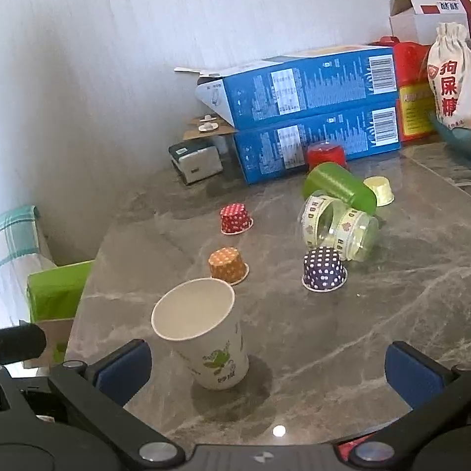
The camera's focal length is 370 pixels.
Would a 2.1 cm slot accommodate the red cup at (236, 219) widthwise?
no
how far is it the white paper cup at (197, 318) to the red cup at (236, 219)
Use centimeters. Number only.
23.8
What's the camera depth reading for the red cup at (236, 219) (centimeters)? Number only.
52.8
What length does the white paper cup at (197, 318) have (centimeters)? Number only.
9.5
